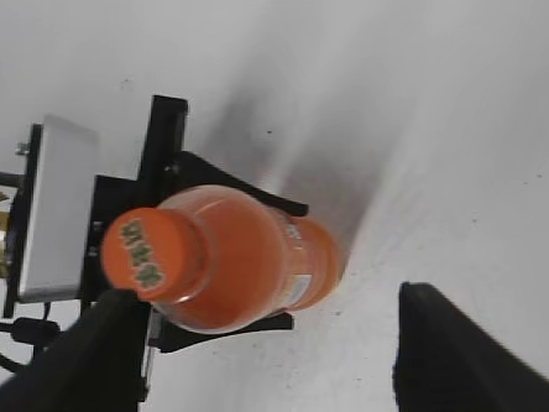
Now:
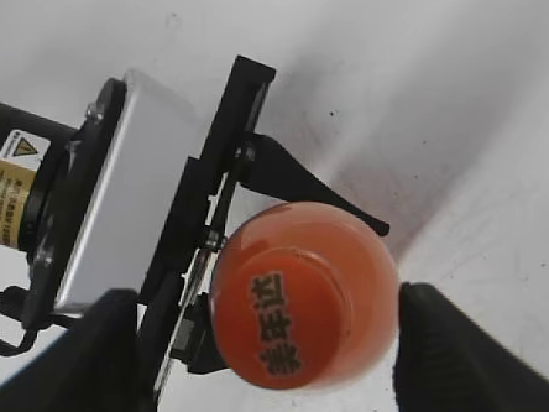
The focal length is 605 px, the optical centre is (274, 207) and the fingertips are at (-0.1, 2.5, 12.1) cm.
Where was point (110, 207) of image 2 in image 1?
[44, 221]
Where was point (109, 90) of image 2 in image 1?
[31, 133]
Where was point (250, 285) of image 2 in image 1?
[120, 231]
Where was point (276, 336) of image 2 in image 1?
[142, 261]
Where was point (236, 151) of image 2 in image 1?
[165, 169]
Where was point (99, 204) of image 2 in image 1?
[34, 221]
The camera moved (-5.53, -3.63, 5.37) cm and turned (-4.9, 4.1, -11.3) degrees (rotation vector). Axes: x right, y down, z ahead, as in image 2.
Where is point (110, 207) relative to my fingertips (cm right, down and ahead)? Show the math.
Match in image 1: (44, 221)
Lens distortion: small
Without the rotation = (44, 221) rotated by (4.9, -4.1, 11.3) degrees = (-1, 118)
Shift in x = -1 - 110 = -111 px
Pixels from centre = -1 - 274 = -275 px
Depth = (focal length * move right - pixels from centre * move ahead) / shift = (605 * (-5.53) - (-275) * 5.37) / (-111) = (-3345.65 - (-1476.75)) / (-111) = -1868.9 / (-111) = 16.8 cm
Right of the camera = (x - centre x) * depth / focal length = (110 - 274) * 16.8 / 605 = -4.6 cm
Down from the camera = (y - centre y) * depth / focal length = (207 - 207) * 16.8 / 605 = 0.0 cm
Offset = (right, down, depth) - fingertips = (-4.6, 0.0, 16.8) - (-0.1, 2.5, 12.1) = (-4.5, -2.5, 4.7) cm
Between the fingers? no
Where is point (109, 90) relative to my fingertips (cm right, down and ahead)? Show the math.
Match in image 1: (31, 133)
Lens distortion: small
Without the rotation = (31, 133) rotated by (4.9, -4.1, 11.3) degrees = (0, 24)
Shift in x = 0 - 109 = -109 px
Pixels from centre = 0 - 274 = -274 px
Depth = (focal length * move right - pixels from centre * move ahead) / shift = (605 * (-5.53) - (-274) * 5.37) / (-109) = (-3345.65 - (-1471.38)) / (-109) = -1874.27 / (-109) = 17.2 cm
Right of the camera = (x - centre x) * depth / focal length = (109 - 274) * 17.2 / 605 = -4.7 cm
Down from the camera = (y - centre y) * depth / focal length = (90 - 207) * 17.2 / 605 = -3.3 cm
Offset = (right, down, depth) - fingertips = (-4.7, -3.3, 17.2) - (-0.1, 2.5, 12.1) = (-4.6, -5.8, 5.1) cm
Between the fingers? no
